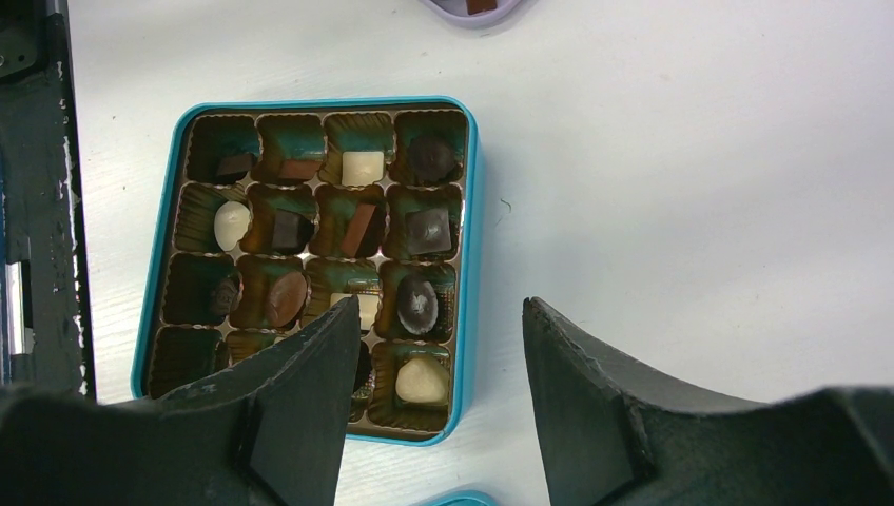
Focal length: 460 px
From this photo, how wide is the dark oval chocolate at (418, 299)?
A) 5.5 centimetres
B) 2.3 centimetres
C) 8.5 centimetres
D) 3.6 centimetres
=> B
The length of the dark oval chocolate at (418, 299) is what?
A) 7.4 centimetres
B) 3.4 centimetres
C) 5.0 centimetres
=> B
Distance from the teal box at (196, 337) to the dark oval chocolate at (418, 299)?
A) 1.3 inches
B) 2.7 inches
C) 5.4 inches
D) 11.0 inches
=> C
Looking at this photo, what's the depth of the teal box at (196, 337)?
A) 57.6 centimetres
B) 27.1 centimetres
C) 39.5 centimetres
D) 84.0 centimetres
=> B
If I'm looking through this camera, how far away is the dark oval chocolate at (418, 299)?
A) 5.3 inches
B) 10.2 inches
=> B
